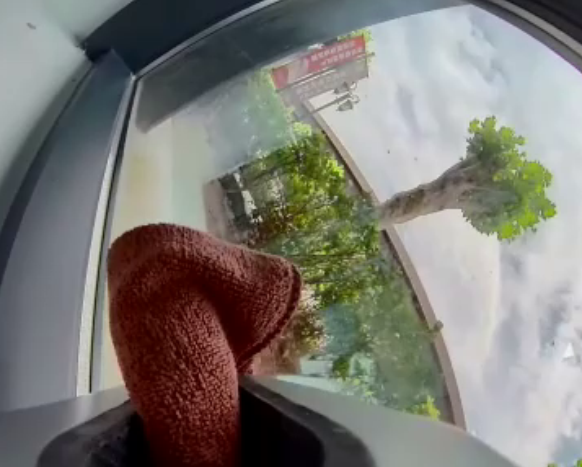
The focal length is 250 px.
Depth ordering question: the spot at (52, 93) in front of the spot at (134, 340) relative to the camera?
no
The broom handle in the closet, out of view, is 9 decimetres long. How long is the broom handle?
The broom handle is 9 decimetres long.
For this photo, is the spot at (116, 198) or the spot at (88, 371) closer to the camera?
the spot at (88, 371)
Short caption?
Gripper wiping a window
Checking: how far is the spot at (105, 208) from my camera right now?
about 214mm
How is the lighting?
Bright daylight from outside
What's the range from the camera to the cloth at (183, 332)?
about 67mm
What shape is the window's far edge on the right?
It looks like a curved arc.
